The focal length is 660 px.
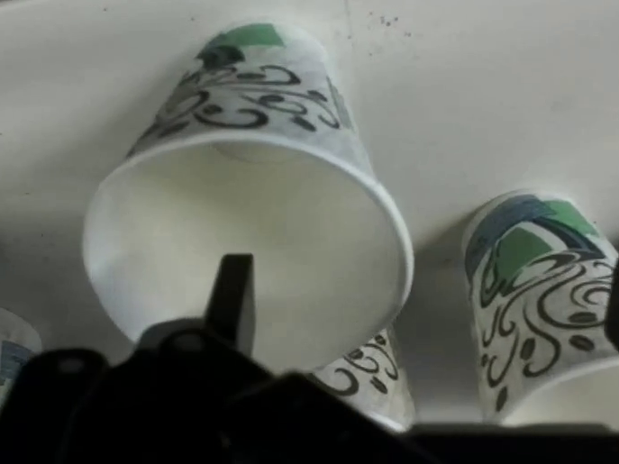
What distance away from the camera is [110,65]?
259mm

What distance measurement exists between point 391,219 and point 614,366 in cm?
9.0

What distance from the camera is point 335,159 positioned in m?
0.155

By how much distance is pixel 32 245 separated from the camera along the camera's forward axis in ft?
1.026

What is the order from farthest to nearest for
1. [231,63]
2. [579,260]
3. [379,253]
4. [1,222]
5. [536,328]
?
[1,222] > [579,260] > [536,328] > [231,63] > [379,253]

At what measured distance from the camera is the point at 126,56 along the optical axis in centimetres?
25.7

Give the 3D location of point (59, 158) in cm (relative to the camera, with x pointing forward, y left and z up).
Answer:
(28.4, 10.8, 3.2)

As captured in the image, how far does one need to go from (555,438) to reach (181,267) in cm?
12.7

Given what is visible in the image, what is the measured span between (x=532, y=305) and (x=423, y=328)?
0.118 m

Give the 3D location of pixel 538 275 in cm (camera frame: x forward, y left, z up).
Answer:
(24.5, -8.4, -1.6)

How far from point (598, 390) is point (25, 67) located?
0.834ft

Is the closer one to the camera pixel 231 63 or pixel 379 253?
pixel 379 253

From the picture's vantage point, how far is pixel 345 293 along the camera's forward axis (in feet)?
0.624

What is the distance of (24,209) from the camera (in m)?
0.300

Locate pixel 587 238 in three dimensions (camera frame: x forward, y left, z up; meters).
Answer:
(0.263, -0.110, -0.002)

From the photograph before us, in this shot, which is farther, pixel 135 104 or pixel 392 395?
pixel 135 104

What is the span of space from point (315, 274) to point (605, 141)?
0.161 m

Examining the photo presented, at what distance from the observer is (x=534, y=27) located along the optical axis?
0.252 m

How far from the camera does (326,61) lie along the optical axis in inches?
9.77

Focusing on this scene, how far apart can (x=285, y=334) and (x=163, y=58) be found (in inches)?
4.98

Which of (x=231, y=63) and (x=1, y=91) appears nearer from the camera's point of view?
(x=231, y=63)

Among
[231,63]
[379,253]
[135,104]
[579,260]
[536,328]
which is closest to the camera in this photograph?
[379,253]

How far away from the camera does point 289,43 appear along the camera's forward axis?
0.746 ft
